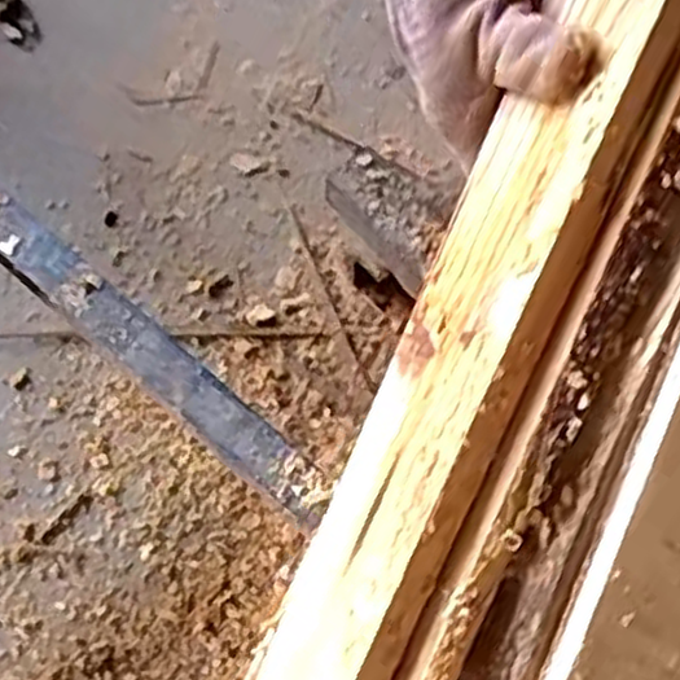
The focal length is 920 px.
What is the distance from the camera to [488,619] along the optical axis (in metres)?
0.380

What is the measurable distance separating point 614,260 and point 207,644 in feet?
1.768

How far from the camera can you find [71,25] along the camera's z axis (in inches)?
41.87

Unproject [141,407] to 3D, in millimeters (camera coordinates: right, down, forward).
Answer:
(-180, 67, 859)

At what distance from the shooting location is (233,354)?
0.878 m

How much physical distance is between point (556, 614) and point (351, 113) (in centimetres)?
72.4

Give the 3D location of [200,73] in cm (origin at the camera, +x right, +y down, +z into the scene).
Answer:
(-13.9, -26.1, 102.3)

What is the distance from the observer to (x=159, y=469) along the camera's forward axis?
32.76 inches

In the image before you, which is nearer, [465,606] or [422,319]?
[465,606]

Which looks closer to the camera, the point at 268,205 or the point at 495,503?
the point at 495,503

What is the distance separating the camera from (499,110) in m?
0.423

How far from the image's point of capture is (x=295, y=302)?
35.51 inches

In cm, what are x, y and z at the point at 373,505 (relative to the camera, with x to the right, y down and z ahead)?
(1.5, 7.5, 40.1)

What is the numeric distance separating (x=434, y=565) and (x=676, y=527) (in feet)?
0.329

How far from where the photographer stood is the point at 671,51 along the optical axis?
14.41 inches

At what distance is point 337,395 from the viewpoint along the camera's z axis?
0.861 meters

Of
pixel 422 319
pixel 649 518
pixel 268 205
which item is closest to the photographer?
pixel 649 518

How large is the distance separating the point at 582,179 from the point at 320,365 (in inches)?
20.78

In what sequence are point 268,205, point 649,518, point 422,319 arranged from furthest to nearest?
point 268,205
point 422,319
point 649,518

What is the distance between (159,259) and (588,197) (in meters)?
0.625

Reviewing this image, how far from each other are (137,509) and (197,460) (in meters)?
0.069

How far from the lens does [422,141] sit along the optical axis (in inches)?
38.42
